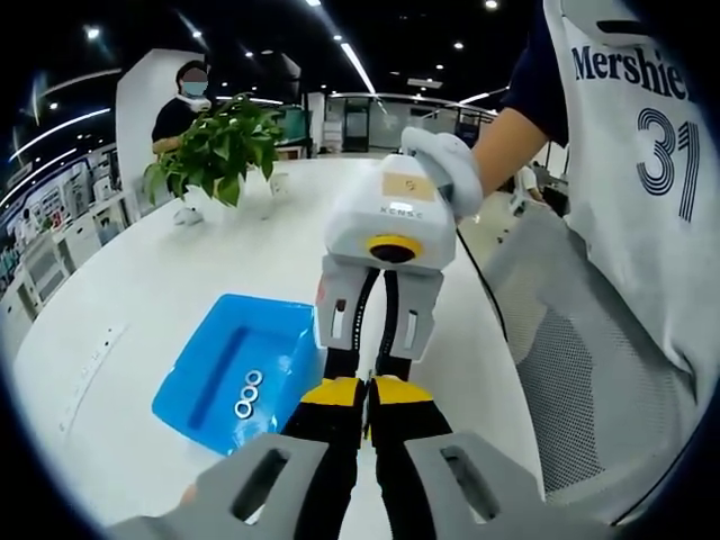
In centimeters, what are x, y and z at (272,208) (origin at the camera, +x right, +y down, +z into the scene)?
(-26.7, -18.2, 64.1)

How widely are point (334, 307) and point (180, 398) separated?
18.2 centimetres

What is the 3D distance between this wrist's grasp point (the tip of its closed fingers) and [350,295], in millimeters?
63

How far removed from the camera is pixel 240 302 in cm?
24.7

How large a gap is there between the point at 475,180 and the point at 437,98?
6.947 metres

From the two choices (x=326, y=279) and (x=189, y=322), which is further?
(x=189, y=322)

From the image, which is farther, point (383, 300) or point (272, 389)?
point (383, 300)

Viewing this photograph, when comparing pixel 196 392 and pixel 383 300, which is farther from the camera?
pixel 383 300

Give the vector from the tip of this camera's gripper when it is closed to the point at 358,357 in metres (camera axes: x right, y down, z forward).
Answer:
(-0.008, 0.000, 0.039)

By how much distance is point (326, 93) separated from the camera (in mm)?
5064

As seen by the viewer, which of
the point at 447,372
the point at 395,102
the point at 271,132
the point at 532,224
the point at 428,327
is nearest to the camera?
the point at 428,327

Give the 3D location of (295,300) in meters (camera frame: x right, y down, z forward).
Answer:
(-0.097, 0.042, 0.323)

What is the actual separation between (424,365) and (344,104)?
690.5 cm

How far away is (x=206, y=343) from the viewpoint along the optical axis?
205 millimetres

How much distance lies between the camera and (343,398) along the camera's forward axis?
8.8 cm

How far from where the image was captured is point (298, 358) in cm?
19.7

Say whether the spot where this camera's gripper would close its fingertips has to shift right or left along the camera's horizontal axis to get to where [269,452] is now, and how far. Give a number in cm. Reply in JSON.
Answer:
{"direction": "left", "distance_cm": 2.9}

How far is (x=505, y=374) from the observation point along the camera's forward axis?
222 mm

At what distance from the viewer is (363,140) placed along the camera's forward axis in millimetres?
5803

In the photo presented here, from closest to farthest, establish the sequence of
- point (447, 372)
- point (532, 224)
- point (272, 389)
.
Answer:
point (272, 389), point (447, 372), point (532, 224)

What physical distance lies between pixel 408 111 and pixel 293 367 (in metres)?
6.767

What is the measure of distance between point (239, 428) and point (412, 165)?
0.252 metres

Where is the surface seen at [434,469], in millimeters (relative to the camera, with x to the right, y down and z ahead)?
(17, 48, 41)

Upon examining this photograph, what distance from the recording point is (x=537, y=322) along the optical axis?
0.266m

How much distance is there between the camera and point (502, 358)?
0.242 metres

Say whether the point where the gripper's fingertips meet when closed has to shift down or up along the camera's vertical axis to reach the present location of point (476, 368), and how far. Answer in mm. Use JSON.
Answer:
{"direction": "down", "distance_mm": 53}

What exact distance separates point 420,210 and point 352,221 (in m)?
0.032
